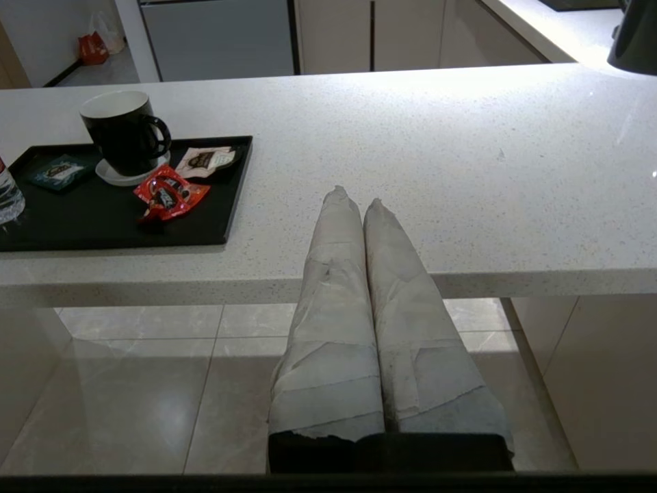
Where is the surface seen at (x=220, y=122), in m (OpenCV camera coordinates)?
(-0.185, -0.212, 0.754)

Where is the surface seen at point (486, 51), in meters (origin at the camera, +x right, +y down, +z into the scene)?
(0.568, -0.705, 1.590)

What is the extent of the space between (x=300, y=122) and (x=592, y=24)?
0.90 meters

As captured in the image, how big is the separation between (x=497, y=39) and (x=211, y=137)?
118.1 cm

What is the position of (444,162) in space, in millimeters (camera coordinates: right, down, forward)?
(162, -117, 620)

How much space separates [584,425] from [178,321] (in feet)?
4.07

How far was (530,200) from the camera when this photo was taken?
544mm

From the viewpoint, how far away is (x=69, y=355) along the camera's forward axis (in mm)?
1430

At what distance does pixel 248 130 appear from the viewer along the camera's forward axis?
725 mm

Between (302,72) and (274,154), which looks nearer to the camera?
(274,154)

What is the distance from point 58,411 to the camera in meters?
1.29

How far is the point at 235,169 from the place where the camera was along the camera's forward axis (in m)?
0.62

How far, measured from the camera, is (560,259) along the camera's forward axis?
46.5 cm

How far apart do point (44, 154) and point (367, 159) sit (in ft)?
1.65

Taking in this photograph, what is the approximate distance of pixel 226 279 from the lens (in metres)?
0.46

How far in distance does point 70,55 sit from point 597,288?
4.51m

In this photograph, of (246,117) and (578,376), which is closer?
(246,117)

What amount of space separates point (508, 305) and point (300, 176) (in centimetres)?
116.1

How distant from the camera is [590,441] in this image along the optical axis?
1.05 metres

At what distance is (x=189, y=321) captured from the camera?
1516 mm

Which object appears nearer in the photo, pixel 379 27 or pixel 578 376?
pixel 578 376

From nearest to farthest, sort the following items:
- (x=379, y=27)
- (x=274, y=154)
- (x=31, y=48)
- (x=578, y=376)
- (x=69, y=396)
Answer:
(x=274, y=154) < (x=578, y=376) < (x=69, y=396) < (x=379, y=27) < (x=31, y=48)

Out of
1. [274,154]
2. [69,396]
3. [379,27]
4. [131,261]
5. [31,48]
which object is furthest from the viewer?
[31,48]
